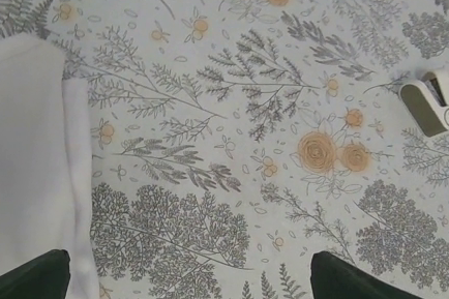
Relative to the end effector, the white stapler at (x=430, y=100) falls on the right.
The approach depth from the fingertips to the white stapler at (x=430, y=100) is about 240 millimetres.
